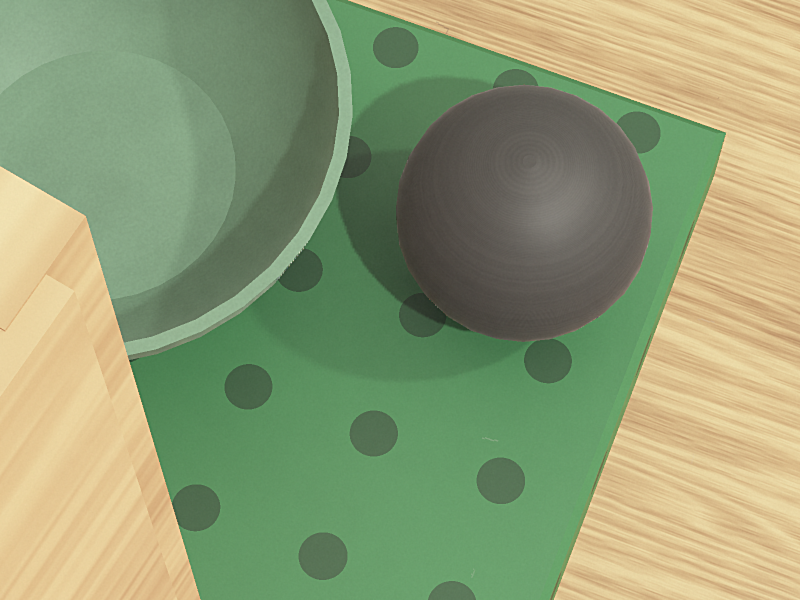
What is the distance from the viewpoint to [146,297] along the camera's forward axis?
0.588 m

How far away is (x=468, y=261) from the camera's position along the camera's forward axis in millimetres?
549

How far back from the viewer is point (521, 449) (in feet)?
1.910

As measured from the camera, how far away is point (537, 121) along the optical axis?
21.68 inches

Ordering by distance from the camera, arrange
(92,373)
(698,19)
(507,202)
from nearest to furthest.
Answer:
1. (92,373)
2. (507,202)
3. (698,19)

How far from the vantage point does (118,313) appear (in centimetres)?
58.5

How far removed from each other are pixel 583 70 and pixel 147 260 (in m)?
0.805

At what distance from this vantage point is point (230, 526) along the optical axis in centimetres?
57.6

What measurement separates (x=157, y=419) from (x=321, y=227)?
60 millimetres

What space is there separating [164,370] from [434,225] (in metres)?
0.078

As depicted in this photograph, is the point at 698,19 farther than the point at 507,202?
Yes

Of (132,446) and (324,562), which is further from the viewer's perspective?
(324,562)

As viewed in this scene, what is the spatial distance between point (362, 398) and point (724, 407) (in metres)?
0.743

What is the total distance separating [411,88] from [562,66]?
2.529ft

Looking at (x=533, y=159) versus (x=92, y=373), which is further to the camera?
(x=533, y=159)

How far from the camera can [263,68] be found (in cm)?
59.9

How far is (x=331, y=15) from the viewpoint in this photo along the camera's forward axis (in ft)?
1.885

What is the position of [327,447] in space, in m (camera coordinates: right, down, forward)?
(-0.016, 0.033, 0.582)

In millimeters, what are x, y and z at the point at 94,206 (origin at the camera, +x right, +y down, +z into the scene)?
(-71, -22, 599)

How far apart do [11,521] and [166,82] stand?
0.333 meters

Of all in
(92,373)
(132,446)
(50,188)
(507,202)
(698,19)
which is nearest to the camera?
(92,373)

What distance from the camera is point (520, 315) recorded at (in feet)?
1.820

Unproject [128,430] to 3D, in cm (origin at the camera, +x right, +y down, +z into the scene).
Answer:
(-3.4, 1.6, 32.4)
